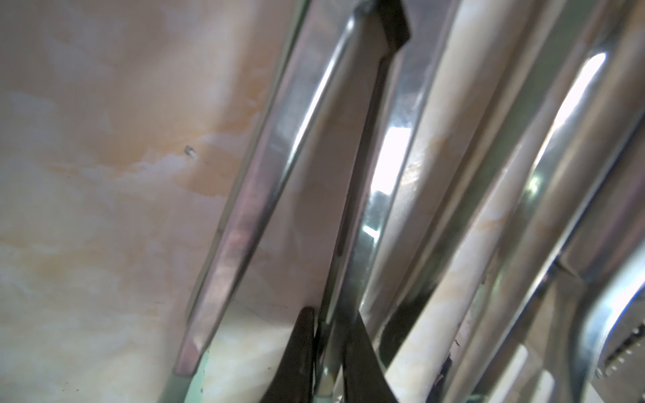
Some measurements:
The image puts the surface at (x=206, y=241) at a depth of 3.0 inches.
The distance from the camera to the surface at (x=233, y=169) is 2.6 inches.
Relative to the camera, the surface at (x=81, y=134) sits at a depth of 2.4 inches.
Going straight from the surface at (x=122, y=249) to the surface at (x=256, y=261) covers 1.8 inches.
The scene depth at the surface at (x=122, y=249) is 3.1 inches.
The surface at (x=85, y=252) appears at a camera distance of 3.1 inches.
The camera is separated from the surface at (x=256, y=261) by 3.2 inches.
